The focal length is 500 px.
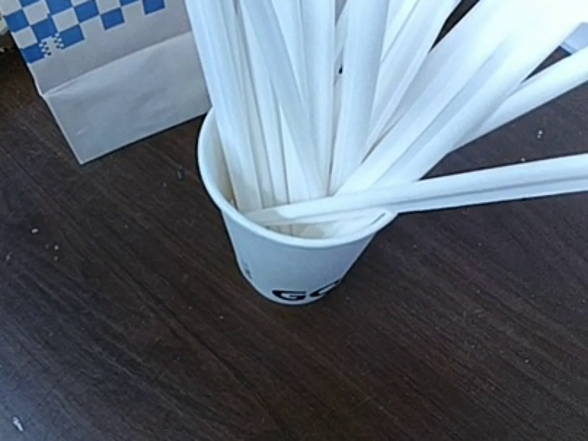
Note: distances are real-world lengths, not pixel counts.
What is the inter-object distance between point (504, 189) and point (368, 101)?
0.05 m

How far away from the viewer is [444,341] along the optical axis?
0.903 feet

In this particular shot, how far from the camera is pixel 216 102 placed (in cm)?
18.8

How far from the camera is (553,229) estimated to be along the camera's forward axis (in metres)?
0.32

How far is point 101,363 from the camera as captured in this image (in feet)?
0.84

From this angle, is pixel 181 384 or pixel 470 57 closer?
pixel 470 57

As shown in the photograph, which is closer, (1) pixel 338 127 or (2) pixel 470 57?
(2) pixel 470 57

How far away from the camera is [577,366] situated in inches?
10.70

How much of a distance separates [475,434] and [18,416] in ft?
0.86

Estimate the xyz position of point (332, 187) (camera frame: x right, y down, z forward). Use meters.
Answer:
(0.016, -0.014, 0.207)

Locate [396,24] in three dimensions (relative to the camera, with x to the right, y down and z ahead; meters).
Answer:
(0.036, -0.068, 0.160)

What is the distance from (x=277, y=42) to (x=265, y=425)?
19.1 cm

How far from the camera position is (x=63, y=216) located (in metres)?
0.30

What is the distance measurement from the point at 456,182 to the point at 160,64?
197 millimetres

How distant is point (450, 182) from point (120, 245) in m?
0.21

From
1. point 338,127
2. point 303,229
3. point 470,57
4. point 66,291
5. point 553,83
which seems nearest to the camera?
point 553,83

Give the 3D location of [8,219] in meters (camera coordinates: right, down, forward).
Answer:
(-0.190, -0.003, 0.292)

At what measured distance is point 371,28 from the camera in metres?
0.13

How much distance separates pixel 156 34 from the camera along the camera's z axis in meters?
0.26

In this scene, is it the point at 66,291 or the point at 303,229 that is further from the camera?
the point at 66,291

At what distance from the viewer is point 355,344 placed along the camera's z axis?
271mm

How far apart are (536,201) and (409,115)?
8.17 inches

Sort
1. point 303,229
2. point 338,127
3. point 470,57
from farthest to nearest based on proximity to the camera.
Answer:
point 303,229 > point 338,127 > point 470,57
